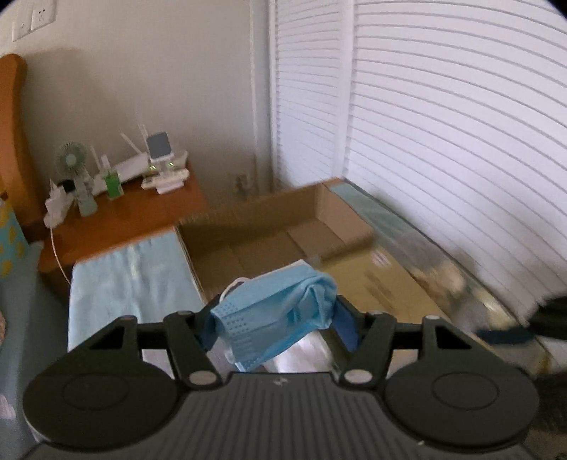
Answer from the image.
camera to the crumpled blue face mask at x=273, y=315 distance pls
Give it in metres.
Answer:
~0.121 m
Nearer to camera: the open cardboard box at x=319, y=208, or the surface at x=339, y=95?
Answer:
the open cardboard box at x=319, y=208
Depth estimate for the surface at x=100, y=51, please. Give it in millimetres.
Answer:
~518 mm
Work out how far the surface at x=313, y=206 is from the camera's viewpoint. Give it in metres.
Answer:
~0.418 m
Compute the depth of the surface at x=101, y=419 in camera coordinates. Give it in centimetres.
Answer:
~3.7 cm
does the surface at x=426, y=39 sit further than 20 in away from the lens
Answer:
no
